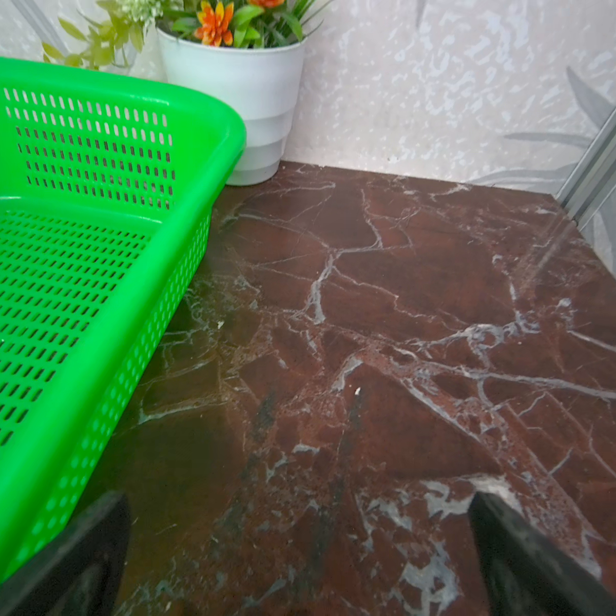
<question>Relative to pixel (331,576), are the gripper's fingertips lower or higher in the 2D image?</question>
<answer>higher</answer>
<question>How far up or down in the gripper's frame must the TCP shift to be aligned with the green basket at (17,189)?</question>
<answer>4.2 centimetres up</answer>
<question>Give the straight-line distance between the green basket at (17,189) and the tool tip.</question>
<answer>34.8 centimetres</answer>
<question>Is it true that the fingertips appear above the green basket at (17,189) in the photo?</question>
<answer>no</answer>
